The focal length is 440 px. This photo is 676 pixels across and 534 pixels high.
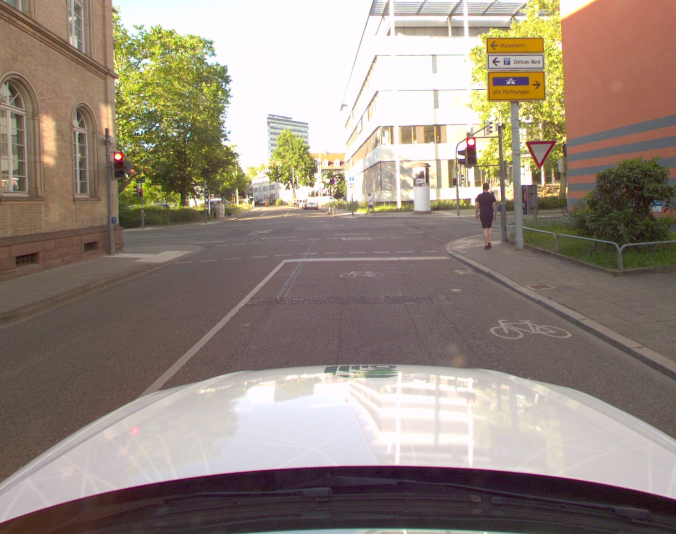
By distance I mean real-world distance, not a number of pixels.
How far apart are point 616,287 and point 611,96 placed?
10132 millimetres

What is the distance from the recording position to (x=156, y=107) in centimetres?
3245

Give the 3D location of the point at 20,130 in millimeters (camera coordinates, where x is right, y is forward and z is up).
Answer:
(-7546, 10466, 3218)

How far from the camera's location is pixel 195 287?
342 inches

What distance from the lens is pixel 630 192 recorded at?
28.2ft

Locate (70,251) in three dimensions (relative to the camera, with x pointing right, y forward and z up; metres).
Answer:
(-7.20, 12.31, 0.48)

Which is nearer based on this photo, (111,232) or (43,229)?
(43,229)

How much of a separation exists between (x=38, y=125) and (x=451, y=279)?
1050 cm

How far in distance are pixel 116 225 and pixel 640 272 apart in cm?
1478

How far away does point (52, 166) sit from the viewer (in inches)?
450

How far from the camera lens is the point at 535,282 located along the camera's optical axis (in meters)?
7.72

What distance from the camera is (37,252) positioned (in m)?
10.9

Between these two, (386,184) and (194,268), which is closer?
(194,268)

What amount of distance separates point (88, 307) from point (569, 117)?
54.5 feet

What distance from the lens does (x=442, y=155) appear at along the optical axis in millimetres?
45935

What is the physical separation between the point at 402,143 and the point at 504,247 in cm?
4084

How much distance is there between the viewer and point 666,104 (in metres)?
11.4

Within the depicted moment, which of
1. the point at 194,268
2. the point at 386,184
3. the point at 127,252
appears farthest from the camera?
the point at 386,184

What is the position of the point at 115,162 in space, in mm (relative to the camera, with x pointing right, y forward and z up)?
(-6998, 13866, 3278)

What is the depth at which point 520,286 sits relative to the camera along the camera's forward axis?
7.54 metres

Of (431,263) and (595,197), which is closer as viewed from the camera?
(595,197)

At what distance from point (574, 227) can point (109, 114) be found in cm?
1462

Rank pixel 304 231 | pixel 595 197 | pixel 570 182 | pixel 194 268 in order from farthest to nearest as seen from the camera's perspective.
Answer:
pixel 304 231 → pixel 570 182 → pixel 194 268 → pixel 595 197
